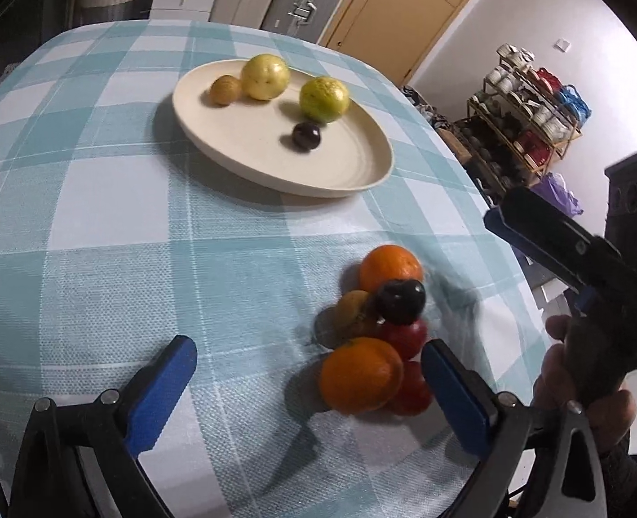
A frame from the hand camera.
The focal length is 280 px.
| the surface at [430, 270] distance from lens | 22.0 cm |
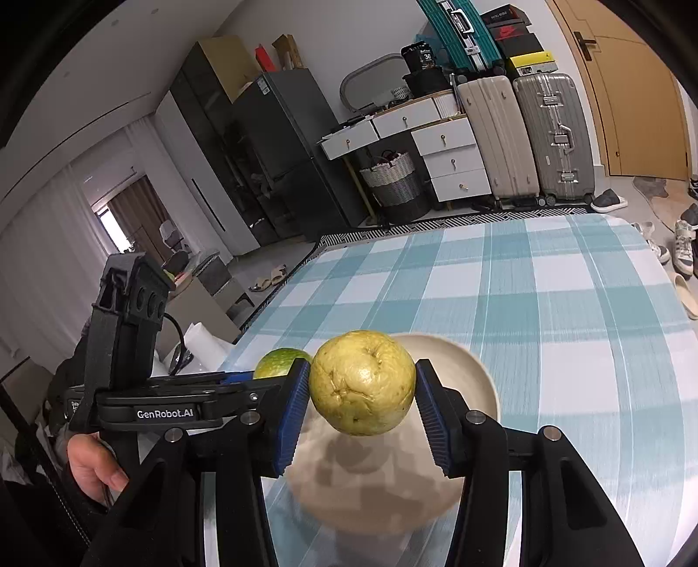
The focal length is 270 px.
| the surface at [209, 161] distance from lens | 222.5 cm |
